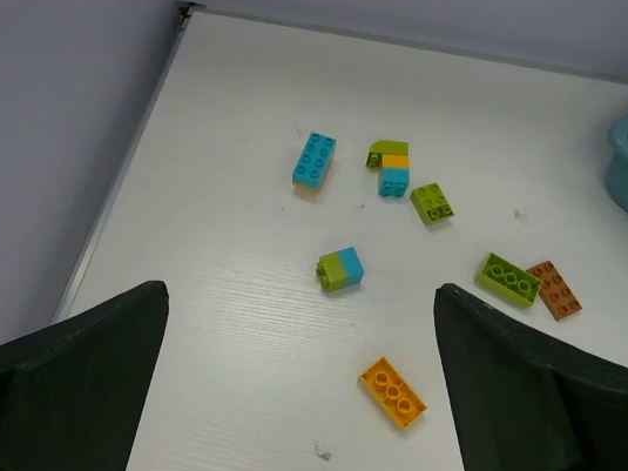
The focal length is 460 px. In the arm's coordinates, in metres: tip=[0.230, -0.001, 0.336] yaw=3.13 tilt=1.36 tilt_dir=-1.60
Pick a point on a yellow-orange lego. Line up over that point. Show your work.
Yellow-orange lego: pixel (385, 384)
Spot straight below the gripper: (289, 414)
Offset right in the image ≈ 0.091 m
Offset up in the image ≈ 0.025 m
Image right, in the arm's axes = (cos(yaw), sin(yaw)) = (cos(3.13), sin(3.13)) = (-1.000, 0.012)
Image up, in the arm's axes = (-sin(yaw), cos(yaw)) = (-0.012, -1.000)
Move = offset right × image right + offset up × image up = 0.091 × (-1.000, 0.012) + 0.025 × (-0.012, -1.000) = (-0.091, -0.024) m
Goal = tip + move = (0.230, -0.001) + (-0.091, -0.024) = (0.139, -0.025) m
Length of the move = √((-0.091)² + (-0.024)²) = 0.094 m
Already lined up (within 0.02 m)? 0.094 ≥ 0.02, so no
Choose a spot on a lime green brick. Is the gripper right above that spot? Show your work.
Lime green brick: pixel (500, 276)
Spot straight below the gripper: (289, 414)
Offset right in the image ≈ 0.223 m
Offset up in the image ≈ 0.140 m
Image right, in the arm's axes = (cos(yaw), sin(yaw)) = (cos(3.13), sin(3.13)) = (-1.000, 0.012)
Image up, in the arm's axes = (-sin(yaw), cos(yaw)) = (-0.012, -1.000)
Move = offset right × image right + offset up × image up = 0.223 × (-1.000, 0.012) + 0.140 × (-0.012, -1.000) = (-0.225, -0.137) m
Goal = tip + move = (0.230, -0.001) + (-0.225, -0.137) = (0.005, -0.138) m
Length of the move = √((-0.225)² + (-0.137)²) = 0.263 m
Lined up (within 0.02 m)? 0.263 ≥ 0.02, so no
